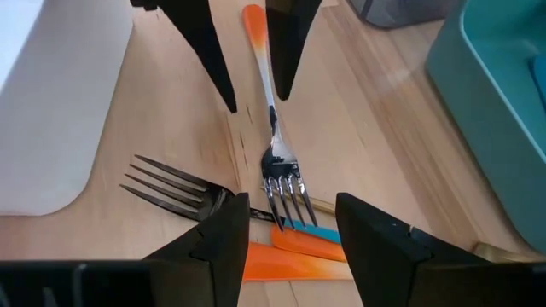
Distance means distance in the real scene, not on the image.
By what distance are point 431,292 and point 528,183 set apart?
15.1 centimetres

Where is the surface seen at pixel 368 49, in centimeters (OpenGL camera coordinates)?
(8.4, 9.2, -23.9)

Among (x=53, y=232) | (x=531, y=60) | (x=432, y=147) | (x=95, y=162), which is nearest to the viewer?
(x=53, y=232)

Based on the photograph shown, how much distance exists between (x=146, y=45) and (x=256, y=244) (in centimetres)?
17.9

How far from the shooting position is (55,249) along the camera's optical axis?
6.05 inches

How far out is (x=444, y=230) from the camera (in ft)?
0.575

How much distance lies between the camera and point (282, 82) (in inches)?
6.62

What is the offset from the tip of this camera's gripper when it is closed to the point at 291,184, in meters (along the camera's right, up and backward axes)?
(0.002, 0.000, -0.070)

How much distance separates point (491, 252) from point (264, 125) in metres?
0.165

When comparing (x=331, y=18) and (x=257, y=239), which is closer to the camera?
(x=257, y=239)

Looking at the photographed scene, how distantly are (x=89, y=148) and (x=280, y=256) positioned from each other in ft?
0.444

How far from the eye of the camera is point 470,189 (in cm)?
18.9

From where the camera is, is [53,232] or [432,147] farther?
[432,147]

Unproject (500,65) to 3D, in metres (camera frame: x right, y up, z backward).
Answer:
(0.198, 0.078, -0.238)

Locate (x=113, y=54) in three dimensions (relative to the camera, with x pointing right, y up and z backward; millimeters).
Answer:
(-114, 73, -199)

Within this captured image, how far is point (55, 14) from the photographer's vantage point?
0.137m

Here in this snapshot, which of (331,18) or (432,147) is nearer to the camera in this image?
(432,147)

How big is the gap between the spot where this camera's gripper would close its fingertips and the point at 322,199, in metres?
0.072

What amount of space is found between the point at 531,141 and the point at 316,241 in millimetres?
129

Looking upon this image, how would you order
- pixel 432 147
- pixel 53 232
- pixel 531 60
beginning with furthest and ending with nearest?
pixel 531 60 → pixel 432 147 → pixel 53 232

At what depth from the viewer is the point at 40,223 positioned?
0.159 meters

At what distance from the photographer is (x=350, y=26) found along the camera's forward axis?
249 millimetres

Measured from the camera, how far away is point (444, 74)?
0.204 m

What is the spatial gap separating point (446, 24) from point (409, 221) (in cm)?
14.3

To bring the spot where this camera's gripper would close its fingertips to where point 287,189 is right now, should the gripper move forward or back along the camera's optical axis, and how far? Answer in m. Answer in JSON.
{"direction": "forward", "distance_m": 0.068}

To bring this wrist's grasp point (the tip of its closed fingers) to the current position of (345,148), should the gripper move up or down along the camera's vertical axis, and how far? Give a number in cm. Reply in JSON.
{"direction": "up", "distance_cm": 2.3}

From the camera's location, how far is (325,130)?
20.0 centimetres
